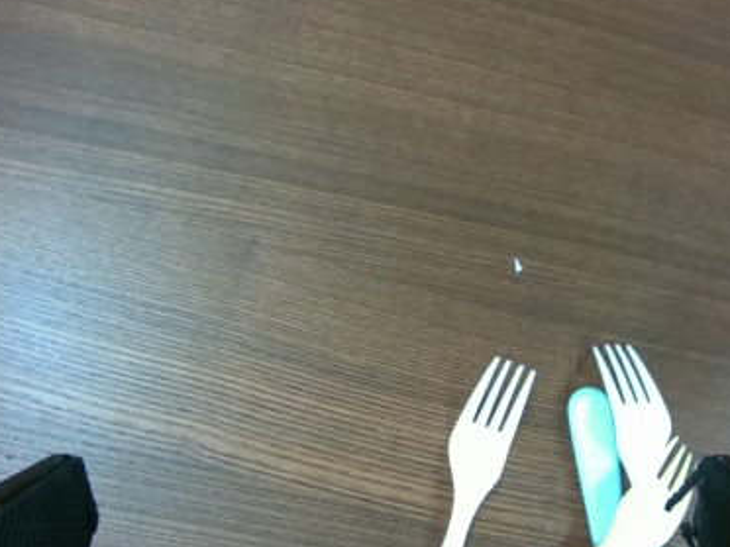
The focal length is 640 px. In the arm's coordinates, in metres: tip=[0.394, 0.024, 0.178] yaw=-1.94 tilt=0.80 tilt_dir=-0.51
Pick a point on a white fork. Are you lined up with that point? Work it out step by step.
White fork: pixel (485, 428)
Going straight down, the gripper lands at: (332, 484)
Offset right in the image ≈ 0.069 m
Offset up in the image ≈ 0.024 m
Image right, in the arm's axes = (cos(yaw), sin(yaw)) = (cos(-1.94), sin(-1.94)) = (-0.361, -0.933)
Image up, in the arm's axes = (-sin(yaw), cos(yaw)) = (0.933, -0.361)
Move = offset right × image right + offset up × image up = 0.069 × (-0.361, -0.933) + 0.024 × (0.933, -0.361) = (-0.003, -0.073) m
Goal = tip + move = (0.394, 0.024) + (-0.003, -0.073) = (0.391, -0.049) m
Distance to move = √((-0.003)² + (-0.073)²) = 0.073 m
Lined up (within 0.02 m)? 0.073 ≥ 0.02, so no
